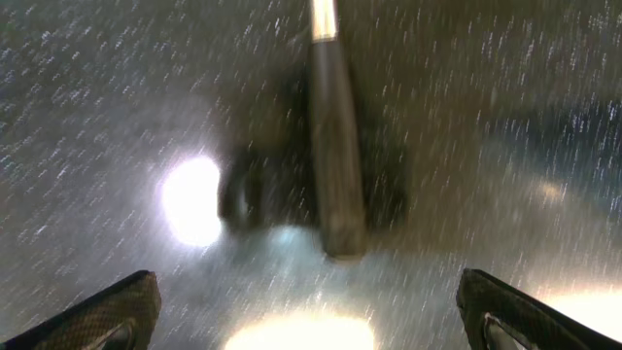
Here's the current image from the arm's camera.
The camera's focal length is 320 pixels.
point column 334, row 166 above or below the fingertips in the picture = above
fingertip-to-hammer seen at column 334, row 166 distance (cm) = 3.8
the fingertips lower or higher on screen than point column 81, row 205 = lower
